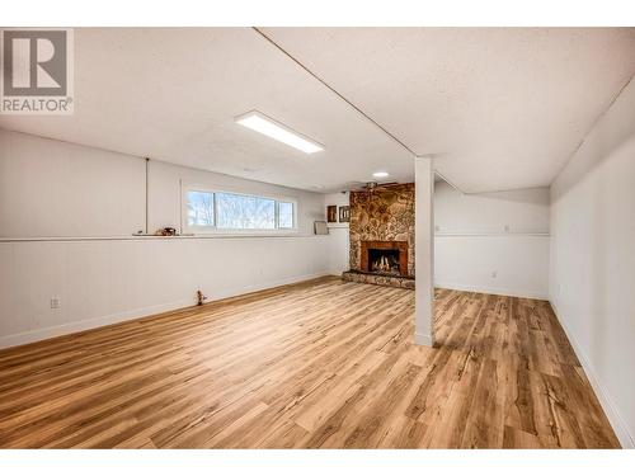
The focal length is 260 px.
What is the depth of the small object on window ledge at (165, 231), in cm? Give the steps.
Edges: (155, 231), (176, 231)
Physical size ≈ 33.8 cm
Size in the image = 176 - 155 = 21 px
Depth = focal length · physical size / size in the image = 260 · 33.8 / 21 = 418.5 cm
